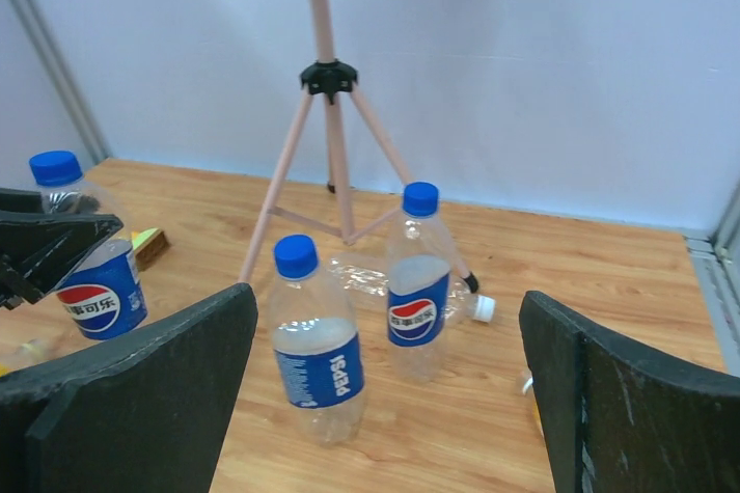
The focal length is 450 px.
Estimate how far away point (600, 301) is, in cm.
58.1
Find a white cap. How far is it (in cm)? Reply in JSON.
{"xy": [486, 305], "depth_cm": 53.5}
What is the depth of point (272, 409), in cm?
47.1
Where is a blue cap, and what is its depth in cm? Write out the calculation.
Pixel: (54, 165)
Opposite edges: (51, 151), (60, 185)
Size in the image = sqrt((60 - 51)**2 + (185 - 151)**2) = 35 px
Physical size ~ 2.8 cm
Depth = focal length * physical size / size in the image = 450 * 2.8 / 35 = 36.0 cm
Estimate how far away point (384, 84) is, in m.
0.703
